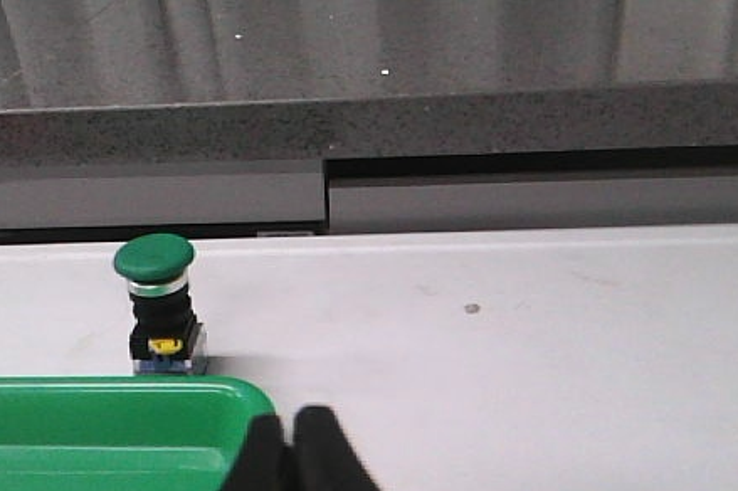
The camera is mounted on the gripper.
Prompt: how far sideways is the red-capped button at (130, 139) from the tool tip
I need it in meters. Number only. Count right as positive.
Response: not visible

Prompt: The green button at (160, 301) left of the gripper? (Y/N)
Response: Y

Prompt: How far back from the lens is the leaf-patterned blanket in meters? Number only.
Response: no leaf-patterned blanket in this image

